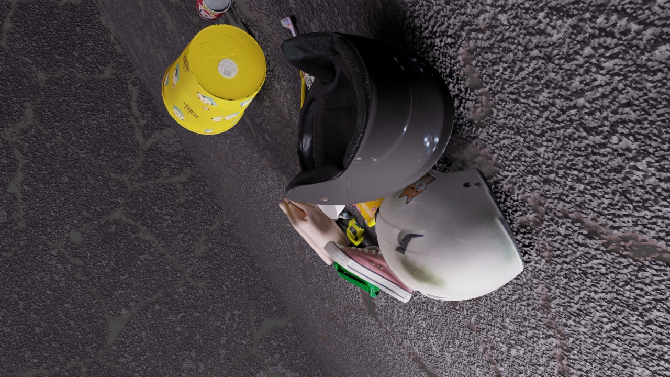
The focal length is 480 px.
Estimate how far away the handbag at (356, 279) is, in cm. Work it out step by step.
Edge pixels: (333, 265), (378, 294)
Actual size: about 14.3 cm
Size in pixels = sqrt((378 - 333)^2 + (294 - 265)^2) = 54 px
Depth = focal length * actual size / size in pixels = 480 * 14.3 / 54 = 127.1 cm
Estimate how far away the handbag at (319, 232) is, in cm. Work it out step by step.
Edge pixels: (280, 201), (334, 261)
Actual size: about 22.5 cm
Size in pixels = sqrt((334 - 280)^2 + (261 - 201)^2) = 81 px
Depth = focal length * actual size / size in pixels = 480 * 22.5 / 81 = 133.3 cm
